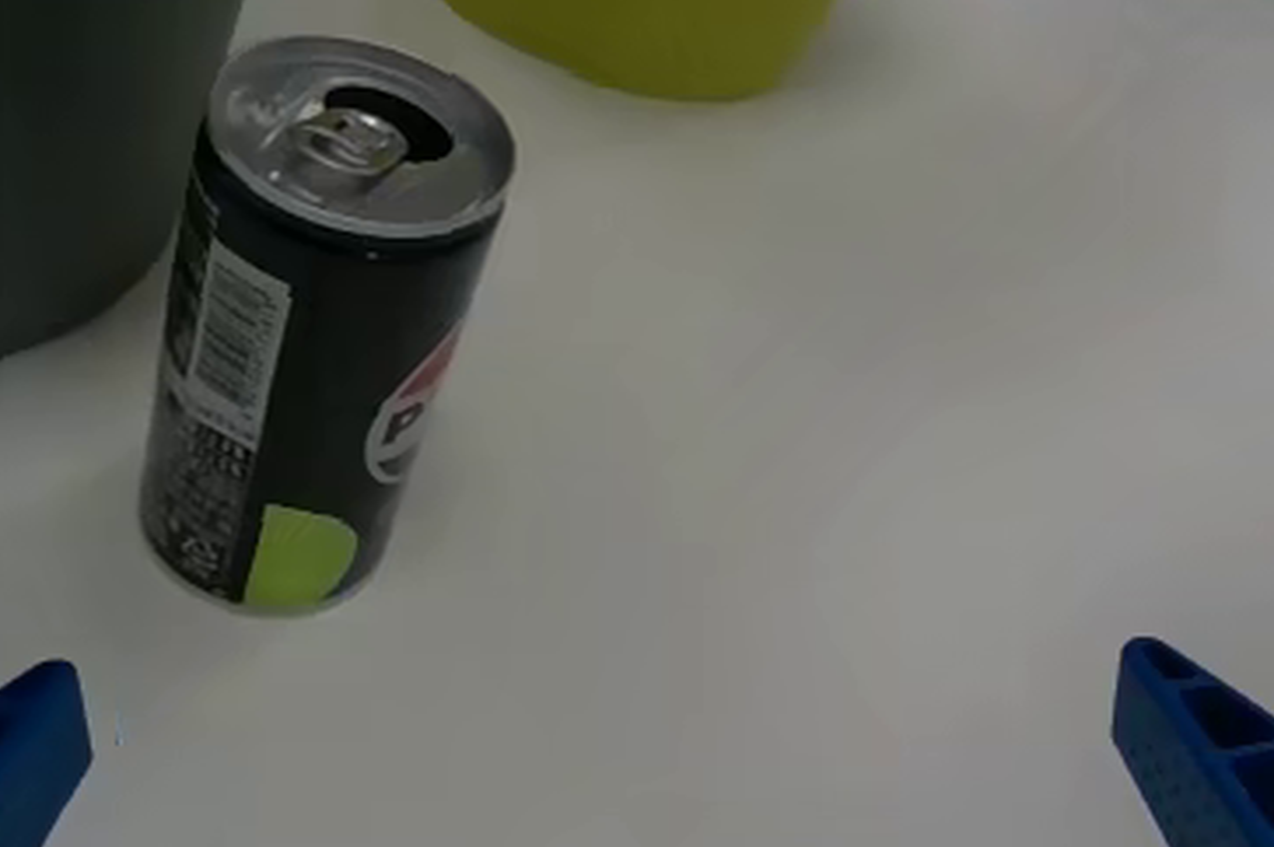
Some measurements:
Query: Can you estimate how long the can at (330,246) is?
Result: Approximately 11.0 cm.
